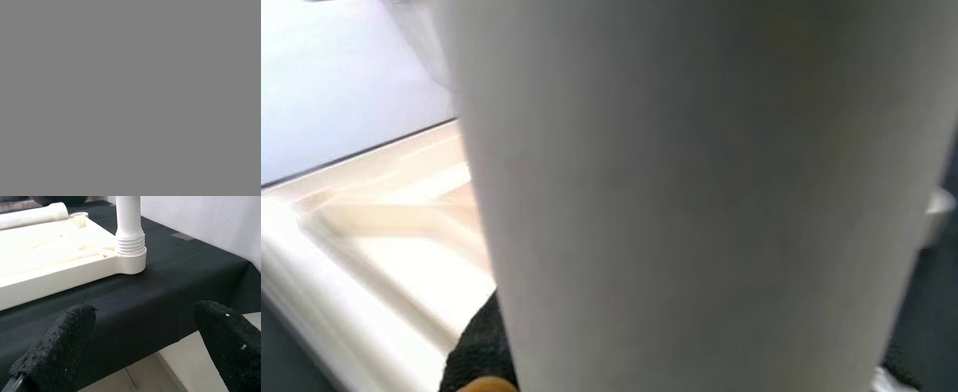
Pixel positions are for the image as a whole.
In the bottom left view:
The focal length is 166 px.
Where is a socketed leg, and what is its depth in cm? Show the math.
Position in the image: (129, 234)
Opposite edges: (117, 226), (141, 225)
Apparent span = sqrt((141 - 117)**2 + (226 - 225)**2) = 24 px
Actual span ~ 3.6 cm
Distance from the camera = focal length * actual span / apparent span = 166 * 3.6 / 24 = 24.9 cm
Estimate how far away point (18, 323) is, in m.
0.207
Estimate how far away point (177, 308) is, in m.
0.268
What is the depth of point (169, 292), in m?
0.258
